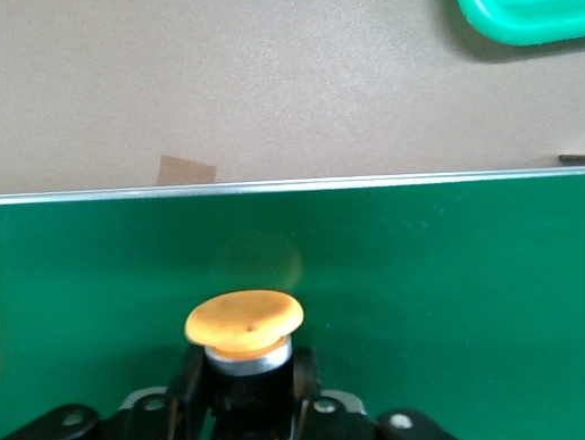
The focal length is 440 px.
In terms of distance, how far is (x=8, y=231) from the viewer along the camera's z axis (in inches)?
6.19

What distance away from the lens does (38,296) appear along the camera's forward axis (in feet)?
0.529

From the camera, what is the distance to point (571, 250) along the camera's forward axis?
15.6cm

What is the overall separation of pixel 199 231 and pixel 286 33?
0.114 meters

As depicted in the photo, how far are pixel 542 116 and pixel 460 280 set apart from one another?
11.2 cm

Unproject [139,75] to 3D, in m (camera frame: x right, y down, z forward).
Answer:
(-0.077, -0.073, 0.217)

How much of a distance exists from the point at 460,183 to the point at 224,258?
0.087m

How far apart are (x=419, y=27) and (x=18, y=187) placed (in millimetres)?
221

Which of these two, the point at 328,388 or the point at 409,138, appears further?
the point at 409,138

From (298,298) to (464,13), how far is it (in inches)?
5.56

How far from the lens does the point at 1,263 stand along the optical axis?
0.159 m

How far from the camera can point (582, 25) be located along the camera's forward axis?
189 mm

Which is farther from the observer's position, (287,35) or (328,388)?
(287,35)

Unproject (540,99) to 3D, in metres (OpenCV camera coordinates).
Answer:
(0.121, -0.059, 0.215)

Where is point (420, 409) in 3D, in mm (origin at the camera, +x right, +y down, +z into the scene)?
(48, 71, 166)

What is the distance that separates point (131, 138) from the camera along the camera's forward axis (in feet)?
0.731

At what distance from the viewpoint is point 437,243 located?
0.157 meters

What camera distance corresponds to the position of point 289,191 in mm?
154

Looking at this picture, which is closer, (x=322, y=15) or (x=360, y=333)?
(x=360, y=333)

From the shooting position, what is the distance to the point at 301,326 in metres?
0.162
